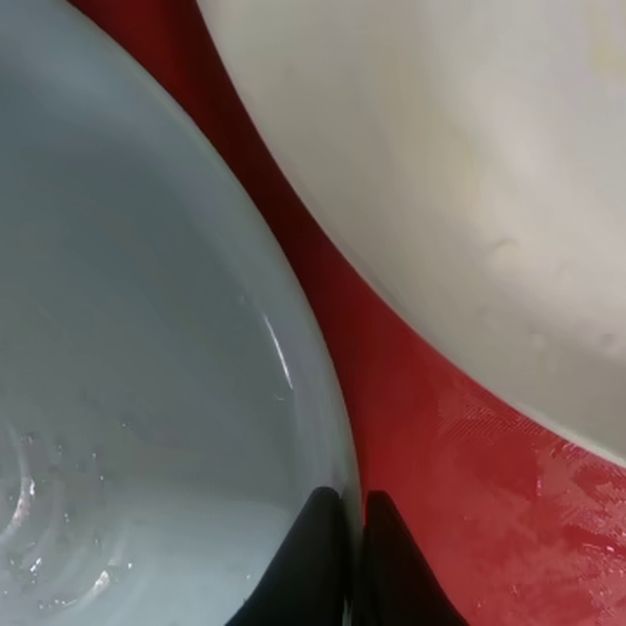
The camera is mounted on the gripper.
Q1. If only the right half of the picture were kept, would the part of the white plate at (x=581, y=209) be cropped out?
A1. no

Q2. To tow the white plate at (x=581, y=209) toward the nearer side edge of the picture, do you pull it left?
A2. no

